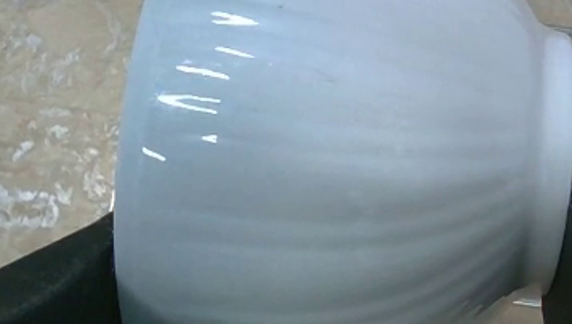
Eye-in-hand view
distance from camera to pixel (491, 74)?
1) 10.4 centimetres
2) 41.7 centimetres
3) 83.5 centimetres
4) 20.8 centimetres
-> 1) 10.4 centimetres
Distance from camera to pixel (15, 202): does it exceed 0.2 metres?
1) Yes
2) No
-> 1) Yes
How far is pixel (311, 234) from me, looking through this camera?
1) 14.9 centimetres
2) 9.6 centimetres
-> 2) 9.6 centimetres
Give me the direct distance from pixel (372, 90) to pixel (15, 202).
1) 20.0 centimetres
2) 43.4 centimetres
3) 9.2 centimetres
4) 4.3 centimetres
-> 1) 20.0 centimetres
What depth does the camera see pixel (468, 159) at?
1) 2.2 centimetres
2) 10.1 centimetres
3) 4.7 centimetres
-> 2) 10.1 centimetres
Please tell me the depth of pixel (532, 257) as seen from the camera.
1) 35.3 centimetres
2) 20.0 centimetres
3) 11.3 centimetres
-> 3) 11.3 centimetres
